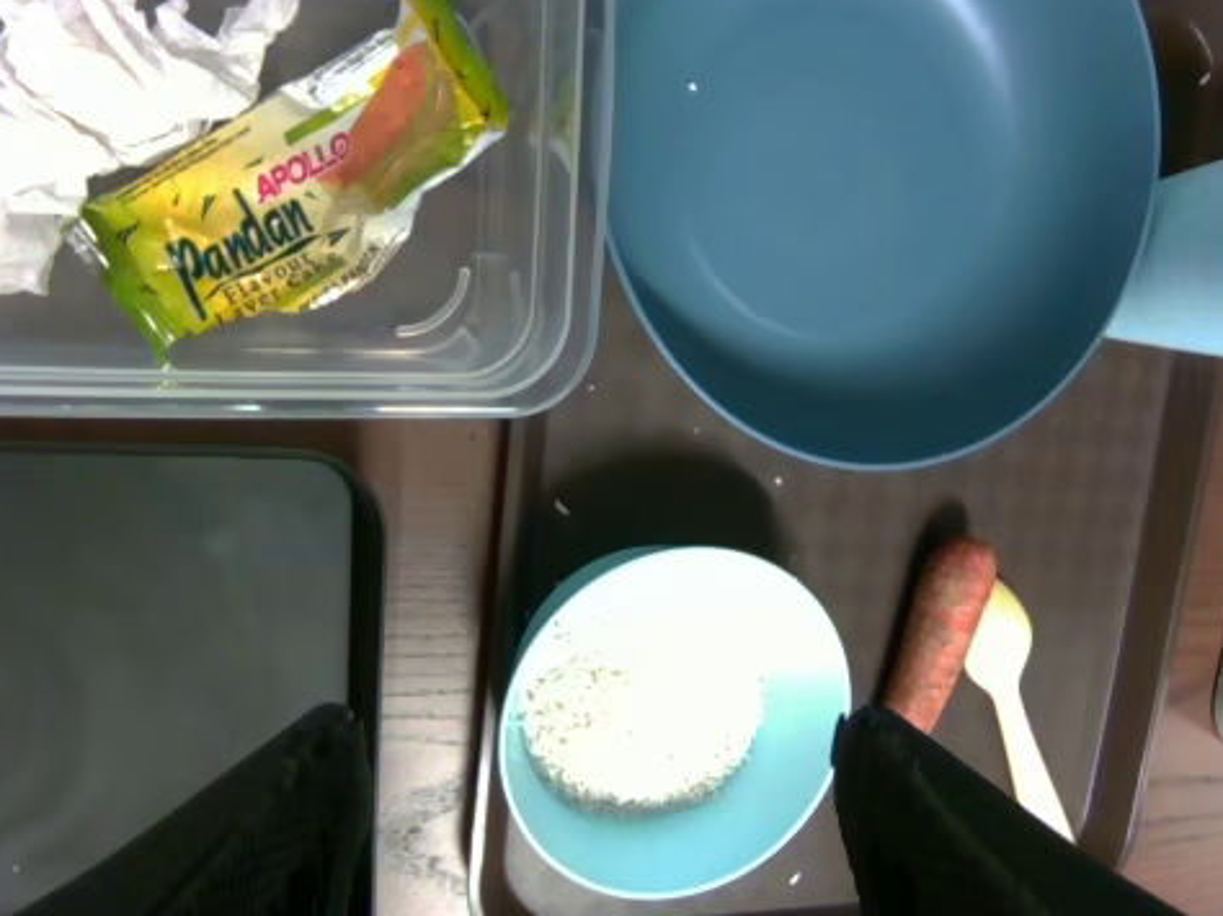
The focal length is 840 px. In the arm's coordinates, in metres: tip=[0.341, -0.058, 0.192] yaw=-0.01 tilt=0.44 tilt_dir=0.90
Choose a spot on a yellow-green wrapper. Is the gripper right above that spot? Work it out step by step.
Yellow-green wrapper: at (267, 220)
Going straight down, the gripper lands at: (432, 485)
Offset right in the image ≈ -0.049 m
Offset up in the image ≈ 0.083 m
Image right, in the arm's axes = (cos(yaw), sin(yaw)) = (cos(-0.01), sin(-0.01)) = (1.000, -0.010)
Image up, in the arm's axes = (-sin(yaw), cos(yaw)) = (0.010, 1.000)
Move = offset right × image right + offset up × image up = -0.049 × (1.000, -0.010) + 0.083 × (0.010, 1.000) = (-0.048, 0.083) m
Goal = tip + move = (0.341, -0.058) + (-0.048, 0.083) = (0.293, 0.025) m
Distance to move = √((-0.048)² + 0.083²) = 0.096 m
Lined up (within 0.02 m)? 0.096 ≥ 0.02, so no
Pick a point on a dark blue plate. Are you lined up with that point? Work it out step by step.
Dark blue plate: at (886, 140)
Going straight down, the gripper lands at: (432, 485)
Offset right in the image ≈ 0.165 m
Offset up in the image ≈ 0.125 m
Image right, in the arm's axes = (cos(yaw), sin(yaw)) = (cos(-0.01), sin(-0.01)) = (1.000, -0.010)
Image up, in the arm's axes = (-sin(yaw), cos(yaw)) = (0.010, 1.000)
Move = offset right × image right + offset up × image up = 0.165 × (1.000, -0.010) + 0.125 × (0.010, 1.000) = (0.166, 0.123) m
Goal = tip + move = (0.341, -0.058) + (0.166, 0.123) = (0.507, 0.065) m
Distance to move = √(0.166² + 0.123²) = 0.207 m
Lined up (within 0.02 m)? 0.207 ≥ 0.02, so no
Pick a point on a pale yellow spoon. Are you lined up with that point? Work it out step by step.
Pale yellow spoon: at (999, 646)
Going straight down, the gripper lands at: (432, 485)
Offset right in the image ≈ 0.229 m
Offset up in the image ≈ -0.074 m
Image right, in the arm's axes = (cos(yaw), sin(yaw)) = (cos(-0.01), sin(-0.01)) = (1.000, -0.010)
Image up, in the arm's axes = (-sin(yaw), cos(yaw)) = (0.010, 1.000)
Move = offset right × image right + offset up × image up = 0.229 × (1.000, -0.010) + (-0.074) × (0.010, 1.000) = (0.228, -0.076) m
Goal = tip + move = (0.341, -0.058) + (0.228, -0.076) = (0.569, -0.134) m
Distance to move = √(0.228² + (-0.076)²) = 0.240 m
Lined up (within 0.02 m)? 0.240 ≥ 0.02, so no
